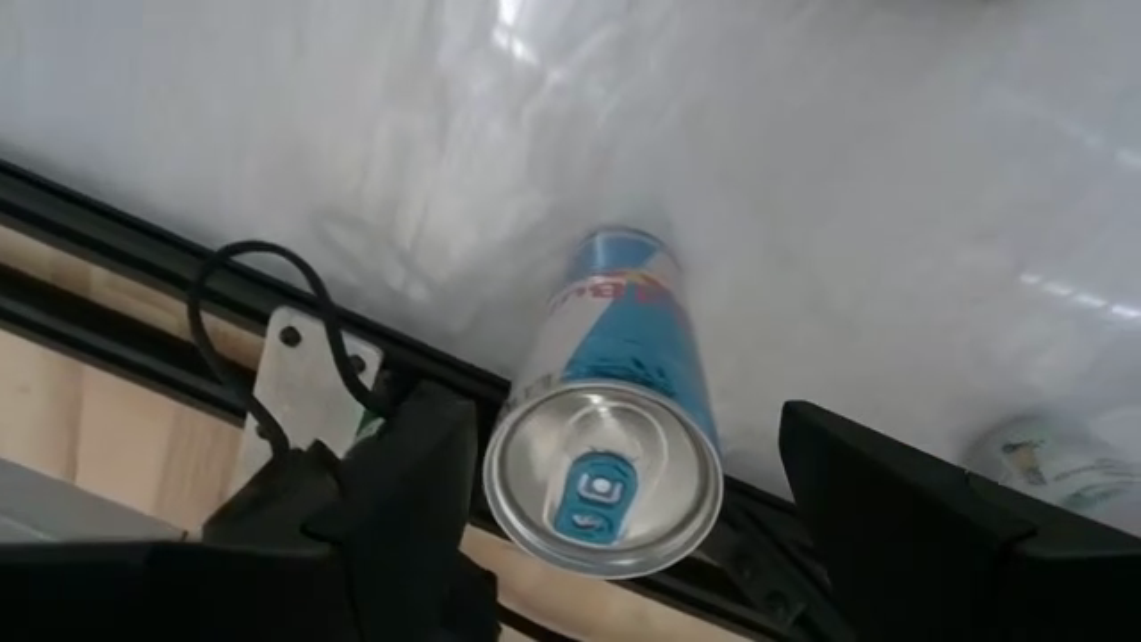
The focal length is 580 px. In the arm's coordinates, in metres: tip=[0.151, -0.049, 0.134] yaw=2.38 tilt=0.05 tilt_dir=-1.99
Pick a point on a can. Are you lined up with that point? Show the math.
Can: at (603, 482)
Where the gripper would land: (622, 382)
Gap right in the picture ≈ -0.003 m
Gap up in the picture ≈ -0.025 m
Picture right, in the arm's axes = (cos(yaw), sin(yaw)) = (cos(2.38), sin(2.38)) = (-0.724, 0.690)
Picture up, in the arm's axes = (-sin(yaw), cos(yaw)) = (-0.690, -0.724)
Move = gap right * picture right + gap up * picture up = -0.003 * (-0.724, 0.690) + (-0.025) * (-0.690, -0.724) = (0.019, 0.016) m
Goal = tip + move = (0.151, -0.049) + (0.019, 0.016) = (0.170, -0.033) m
Length of the move = sqrt(0.019^2 + 0.016^2) = 0.025 m
Lined up (within 0.02 m)? 0.025 >= 0.02, so no
